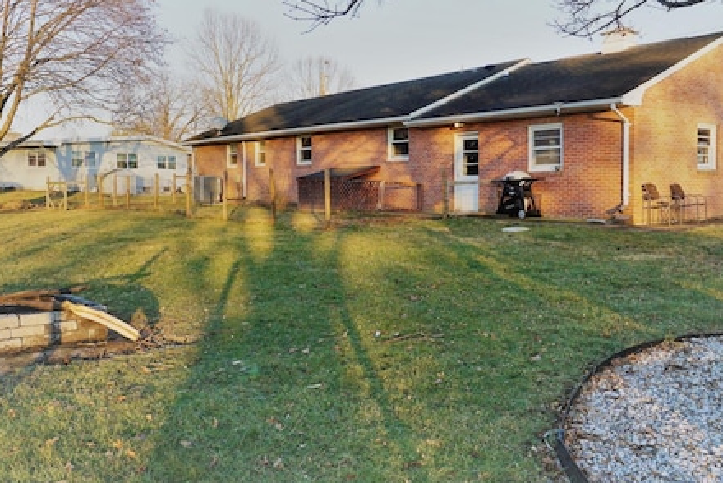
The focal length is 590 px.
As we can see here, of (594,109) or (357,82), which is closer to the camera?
(594,109)

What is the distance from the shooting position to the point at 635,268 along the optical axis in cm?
807

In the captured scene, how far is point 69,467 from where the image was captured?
10.3 feet

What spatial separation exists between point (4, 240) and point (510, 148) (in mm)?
11609

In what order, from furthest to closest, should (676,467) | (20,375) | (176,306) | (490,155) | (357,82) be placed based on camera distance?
1. (357,82)
2. (490,155)
3. (176,306)
4. (20,375)
5. (676,467)

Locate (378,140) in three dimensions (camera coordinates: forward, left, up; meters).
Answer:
(18.07, -0.54, 3.13)

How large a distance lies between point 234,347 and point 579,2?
13.3 feet

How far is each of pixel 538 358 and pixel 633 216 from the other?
9.33m

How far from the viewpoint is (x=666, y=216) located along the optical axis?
44.2 ft

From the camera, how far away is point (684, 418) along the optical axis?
3.64 meters

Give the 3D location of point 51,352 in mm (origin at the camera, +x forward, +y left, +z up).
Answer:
(5152, 2649, -943)

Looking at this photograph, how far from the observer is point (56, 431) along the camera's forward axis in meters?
3.56

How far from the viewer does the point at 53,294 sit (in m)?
5.92

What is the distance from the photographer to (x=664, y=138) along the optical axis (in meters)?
13.5

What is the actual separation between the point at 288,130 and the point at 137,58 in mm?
7126

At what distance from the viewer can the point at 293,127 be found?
20653 millimetres

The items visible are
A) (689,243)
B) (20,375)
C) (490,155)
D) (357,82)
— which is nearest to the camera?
(20,375)

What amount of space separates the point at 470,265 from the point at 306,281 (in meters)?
2.44

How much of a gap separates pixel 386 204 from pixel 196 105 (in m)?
31.3

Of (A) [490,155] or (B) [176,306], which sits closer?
(B) [176,306]

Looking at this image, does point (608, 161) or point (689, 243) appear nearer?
point (689, 243)

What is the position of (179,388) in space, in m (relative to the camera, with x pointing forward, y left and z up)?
(4.22, 1.27, -1.03)

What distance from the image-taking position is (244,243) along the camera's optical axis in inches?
436
